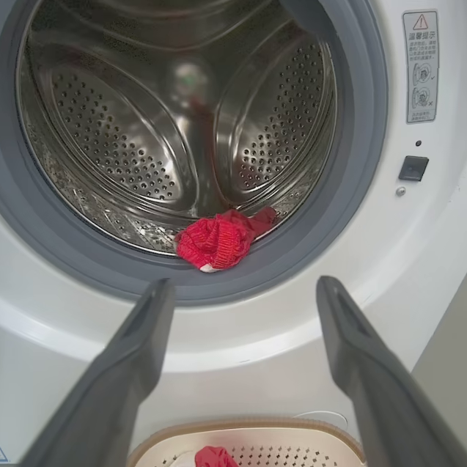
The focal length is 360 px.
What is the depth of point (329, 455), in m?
0.466
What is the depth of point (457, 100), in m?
0.286
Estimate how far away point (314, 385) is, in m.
0.451
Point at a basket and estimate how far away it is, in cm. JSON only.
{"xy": [303, 443], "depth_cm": 47.0}
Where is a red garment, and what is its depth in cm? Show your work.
Position in the image: (219, 242)
Edges: (176, 254), (272, 225)
Apparent span = sqrt((272 - 176)^2 + (254 - 225)^2) = 100 px
True span: about 11.4 cm
Distance from the camera = focal length * true span / apparent span = 360 * 11.4 / 100 = 41.0 cm
